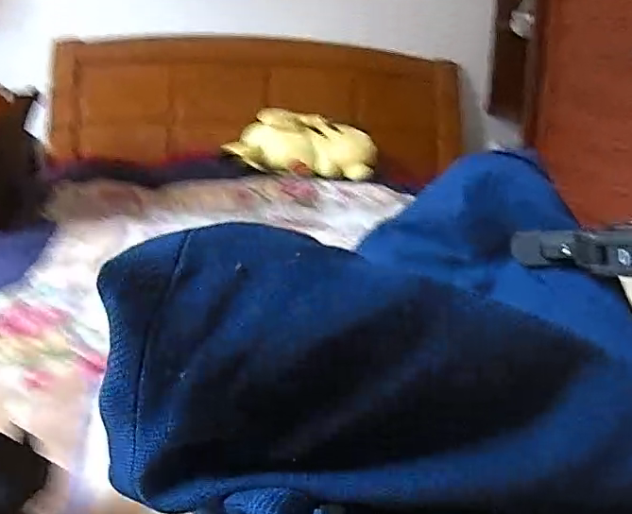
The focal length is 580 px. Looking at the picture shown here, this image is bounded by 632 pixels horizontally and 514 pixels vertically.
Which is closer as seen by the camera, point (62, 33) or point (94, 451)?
point (94, 451)

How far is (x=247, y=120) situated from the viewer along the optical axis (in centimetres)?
188.5

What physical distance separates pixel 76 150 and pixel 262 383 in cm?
181.4

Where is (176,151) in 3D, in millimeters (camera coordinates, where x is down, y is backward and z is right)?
(-350, -1830, -441)

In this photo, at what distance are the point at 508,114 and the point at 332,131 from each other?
0.729 m

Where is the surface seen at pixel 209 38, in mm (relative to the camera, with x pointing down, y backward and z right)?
(-742, -1837, -341)

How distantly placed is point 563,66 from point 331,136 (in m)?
0.776

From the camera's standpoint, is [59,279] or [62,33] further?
[62,33]

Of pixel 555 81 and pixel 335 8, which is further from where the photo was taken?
pixel 335 8

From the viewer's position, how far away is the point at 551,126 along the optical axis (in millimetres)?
1752

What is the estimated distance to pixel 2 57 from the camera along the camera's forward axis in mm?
1711

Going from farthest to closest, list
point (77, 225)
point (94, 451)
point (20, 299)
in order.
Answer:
point (77, 225)
point (20, 299)
point (94, 451)

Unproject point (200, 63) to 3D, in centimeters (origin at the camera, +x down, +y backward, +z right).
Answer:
(-64.9, -183.3, -36.6)

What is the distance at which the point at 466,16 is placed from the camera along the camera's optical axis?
6.894 feet

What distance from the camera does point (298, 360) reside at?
140 millimetres

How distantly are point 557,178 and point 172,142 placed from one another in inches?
47.81

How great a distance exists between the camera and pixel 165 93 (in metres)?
1.810

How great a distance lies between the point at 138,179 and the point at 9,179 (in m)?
0.414

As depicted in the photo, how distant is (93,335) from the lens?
0.668 m

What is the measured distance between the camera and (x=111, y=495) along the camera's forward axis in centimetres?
37.9

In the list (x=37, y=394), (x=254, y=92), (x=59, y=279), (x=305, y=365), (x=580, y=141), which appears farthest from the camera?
(x=254, y=92)

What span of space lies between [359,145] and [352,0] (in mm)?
623

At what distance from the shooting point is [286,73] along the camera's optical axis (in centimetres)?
191.2
